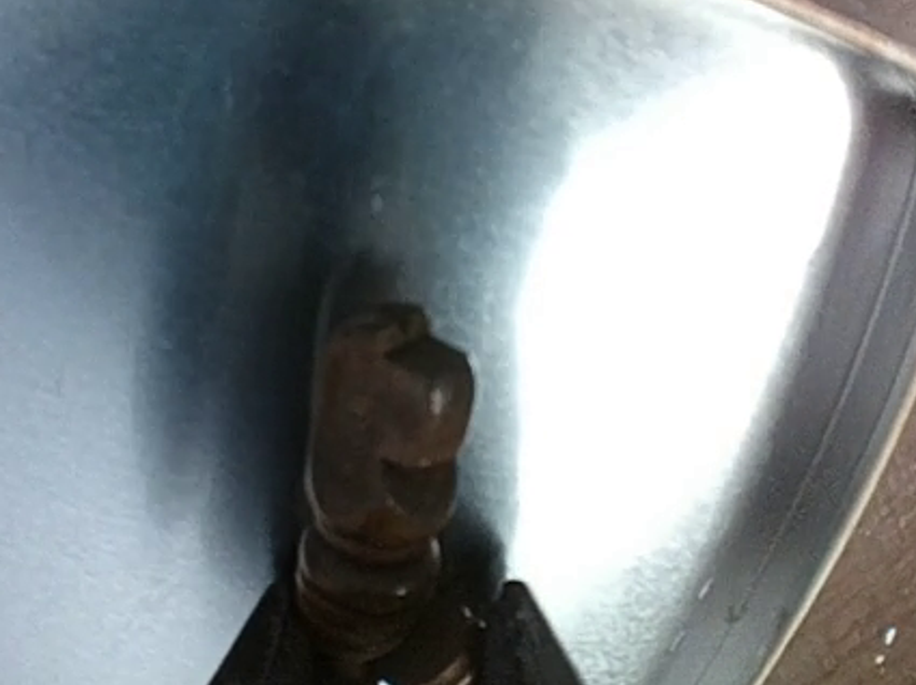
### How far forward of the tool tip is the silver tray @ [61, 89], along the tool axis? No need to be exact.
1 cm.

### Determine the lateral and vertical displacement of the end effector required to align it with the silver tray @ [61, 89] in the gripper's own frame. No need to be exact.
Left 4 cm / up 7 cm.

